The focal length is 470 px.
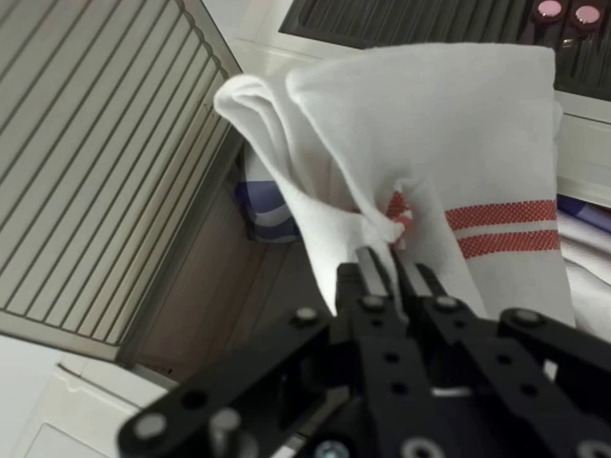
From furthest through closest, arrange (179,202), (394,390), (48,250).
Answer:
(179,202) → (48,250) → (394,390)

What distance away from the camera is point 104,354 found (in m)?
0.269

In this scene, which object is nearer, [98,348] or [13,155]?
[13,155]

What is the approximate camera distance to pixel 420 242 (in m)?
0.177

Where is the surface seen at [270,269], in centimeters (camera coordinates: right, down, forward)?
(-4.2, 4.8, 55.6)

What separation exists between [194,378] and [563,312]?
0.164 meters

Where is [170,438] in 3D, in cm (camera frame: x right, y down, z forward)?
(-2.3, 3.6, 8.0)

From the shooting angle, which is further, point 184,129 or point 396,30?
point 396,30

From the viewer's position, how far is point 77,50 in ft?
0.735

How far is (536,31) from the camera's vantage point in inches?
13.54

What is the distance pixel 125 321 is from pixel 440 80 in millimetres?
217

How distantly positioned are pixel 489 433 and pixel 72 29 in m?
0.239

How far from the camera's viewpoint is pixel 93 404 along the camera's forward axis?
0.893 feet

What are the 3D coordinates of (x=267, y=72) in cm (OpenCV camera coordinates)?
(-2.8, -11.7, 35.0)

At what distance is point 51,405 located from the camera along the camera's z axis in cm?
27.5

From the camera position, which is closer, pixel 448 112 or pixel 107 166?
pixel 448 112

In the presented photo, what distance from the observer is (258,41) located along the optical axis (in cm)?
36.3

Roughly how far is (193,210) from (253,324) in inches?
10.44

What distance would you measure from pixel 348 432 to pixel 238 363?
2.8cm

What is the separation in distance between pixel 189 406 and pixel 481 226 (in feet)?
0.504

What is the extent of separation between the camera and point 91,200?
0.779 feet

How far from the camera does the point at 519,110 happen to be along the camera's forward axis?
0.205m

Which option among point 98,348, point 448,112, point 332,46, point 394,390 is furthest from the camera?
point 332,46
